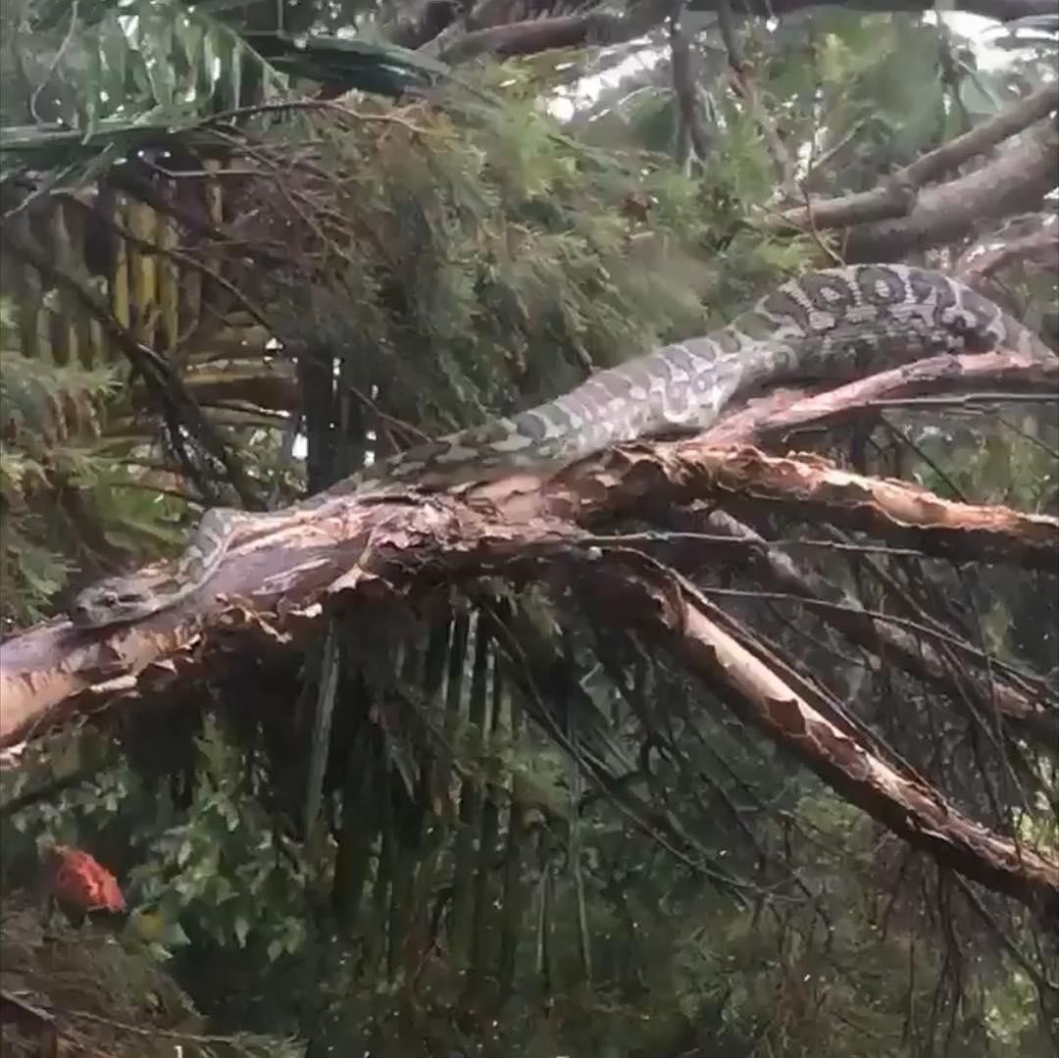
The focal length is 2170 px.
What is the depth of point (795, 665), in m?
1.85
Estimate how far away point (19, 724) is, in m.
1.54
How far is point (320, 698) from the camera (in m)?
1.84
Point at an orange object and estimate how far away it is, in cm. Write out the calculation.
Location: (82, 881)
Edge pixels: (47, 854), (123, 910)
Apparent span = √((123 - 47)² + (910 - 854)²) = 94 px
Physical span ≈ 7.0 cm
Depth = focal length × physical span / apparent span = 2170 × 7.0 / 94 = 161.6 cm
